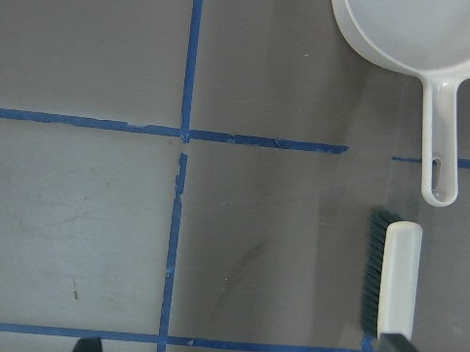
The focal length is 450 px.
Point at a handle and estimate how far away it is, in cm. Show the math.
Position in the image: (439, 174)
Opposite edges: (439, 206), (440, 80)
Size in the image = sqrt((440 - 439)**2 + (206 - 80)**2) = 126 px
Actual size ~ 12.5 cm
Depth = focal length * actual size / size in the image = 450 * 12.5 / 126 = 44.6 cm
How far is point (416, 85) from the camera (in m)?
0.509
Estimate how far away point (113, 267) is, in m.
0.510
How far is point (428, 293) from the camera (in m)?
0.535
